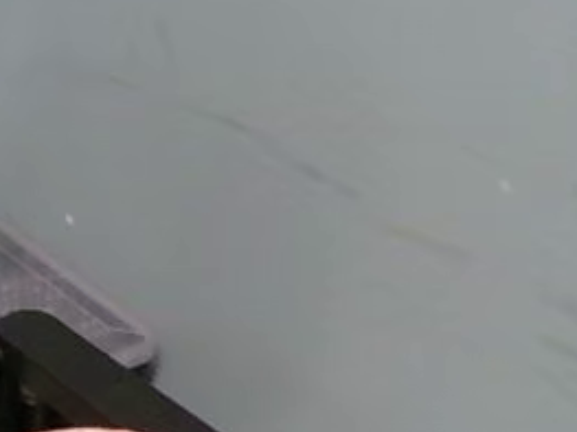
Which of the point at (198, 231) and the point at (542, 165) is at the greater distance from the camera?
The point at (198, 231)
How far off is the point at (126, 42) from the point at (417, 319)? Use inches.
8.4 inches
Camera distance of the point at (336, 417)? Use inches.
16.7 inches
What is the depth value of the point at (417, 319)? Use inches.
15.1 inches
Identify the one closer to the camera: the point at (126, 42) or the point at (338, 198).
The point at (338, 198)
